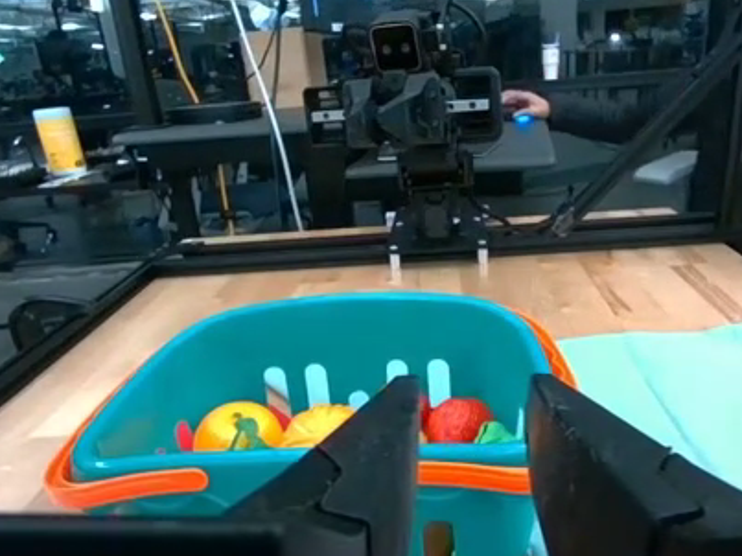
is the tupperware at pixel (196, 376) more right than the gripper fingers no
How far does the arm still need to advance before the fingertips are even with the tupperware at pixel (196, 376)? Estimated 226 millimetres.
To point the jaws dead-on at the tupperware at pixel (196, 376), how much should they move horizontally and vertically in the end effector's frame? Go 148 millimetres left and 112 millimetres down.
